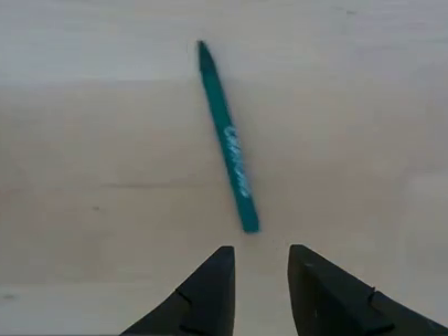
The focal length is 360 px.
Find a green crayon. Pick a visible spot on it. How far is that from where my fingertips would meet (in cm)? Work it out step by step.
Where the fingertips would meet: pixel (259, 265), depth ≈ 11.0 cm
Green crayon: pixel (226, 135), depth ≈ 16.5 cm
Ahead = object depth − fingertip depth = 16.5 − 11.0 = 5.5 cm
Right of the fingertips ≈ -1.0 cm
Down from the fingertips ≈ -5.0 cm
Total distance = √(ahead² + right² + down²) = √(5.5² + (-1.0)² + (-5.0)²) = 7.5 cm
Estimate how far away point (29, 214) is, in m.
0.174
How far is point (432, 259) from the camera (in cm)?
18.1
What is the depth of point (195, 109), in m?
0.166
